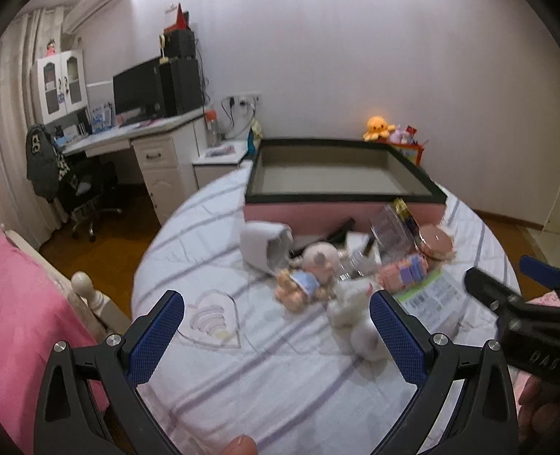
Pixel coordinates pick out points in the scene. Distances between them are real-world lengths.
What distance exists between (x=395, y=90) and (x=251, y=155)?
106.1 centimetres

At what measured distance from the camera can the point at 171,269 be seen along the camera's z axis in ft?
0.76

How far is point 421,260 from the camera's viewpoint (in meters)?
0.18

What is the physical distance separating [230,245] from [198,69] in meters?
1.50

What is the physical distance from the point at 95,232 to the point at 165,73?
1382 millimetres

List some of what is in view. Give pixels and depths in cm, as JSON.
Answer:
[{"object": "round striped table", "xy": [244, 370], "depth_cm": 15.0}, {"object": "office chair", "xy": [87, 192], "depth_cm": 122.7}, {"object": "pink open box", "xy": [344, 208], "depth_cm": 25.8}, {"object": "white toy", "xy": [357, 323], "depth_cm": 15.4}, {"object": "white desk", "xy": [135, 141], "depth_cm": 102.2}]

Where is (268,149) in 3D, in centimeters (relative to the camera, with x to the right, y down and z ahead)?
(-2.3, -16.1, 44.2)

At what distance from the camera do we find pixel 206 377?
14.3 centimetres

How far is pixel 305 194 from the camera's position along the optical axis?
0.25 metres

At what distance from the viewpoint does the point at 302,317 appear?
18.9 cm

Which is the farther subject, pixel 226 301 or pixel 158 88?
pixel 158 88

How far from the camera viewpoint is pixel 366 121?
4.242 ft

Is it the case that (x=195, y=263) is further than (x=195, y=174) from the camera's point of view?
No

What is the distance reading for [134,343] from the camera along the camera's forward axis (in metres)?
0.06

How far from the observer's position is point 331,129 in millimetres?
1377

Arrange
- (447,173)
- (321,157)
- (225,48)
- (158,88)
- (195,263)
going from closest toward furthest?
(195,263) → (321,157) → (158,88) → (225,48) → (447,173)

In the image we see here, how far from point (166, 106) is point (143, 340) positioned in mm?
1422

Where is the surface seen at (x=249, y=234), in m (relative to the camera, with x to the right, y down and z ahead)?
(-0.031, 0.007, 0.228)
